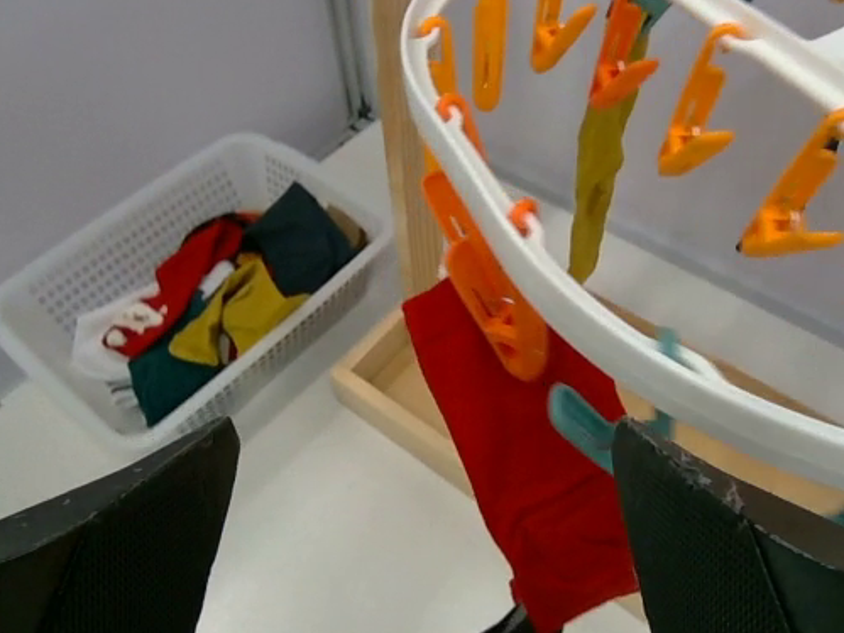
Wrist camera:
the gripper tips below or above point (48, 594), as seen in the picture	Above.
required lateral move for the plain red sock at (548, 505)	Right.
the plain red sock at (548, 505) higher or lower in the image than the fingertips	Lower.
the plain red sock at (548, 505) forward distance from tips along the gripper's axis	1.3 in.
